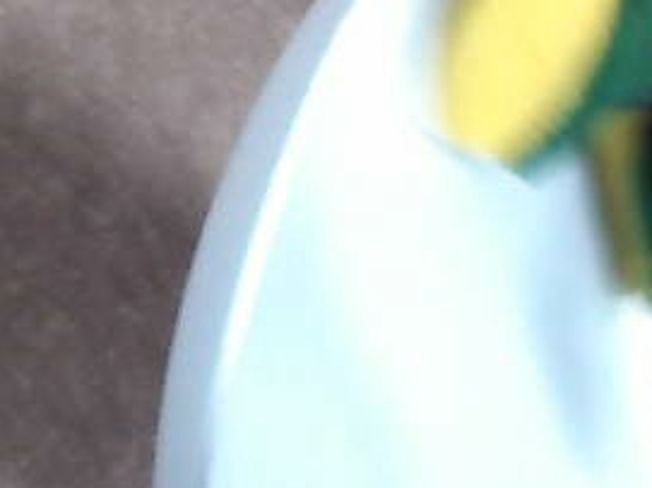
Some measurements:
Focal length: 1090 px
[request] Let me know the depth of point (359, 42). (Unit: mm) Just the number.
[reply] 147
[request] Estimate the distance from the camera to point (162, 369). (Unit: mm) Just the number.
[reply] 231
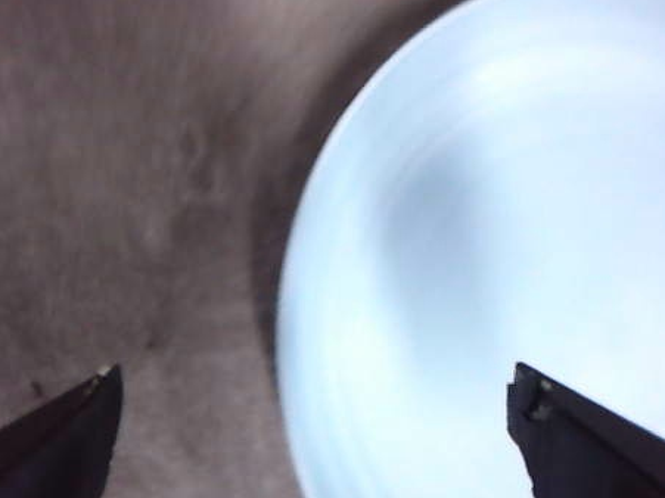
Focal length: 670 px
[request] Let me know the depth of point (384, 413). (Unit: mm) Just the number.
[reply] 191
[request] Estimate the distance from the camera to point (238, 302). (Unit: mm) Just the number.
[reply] 187
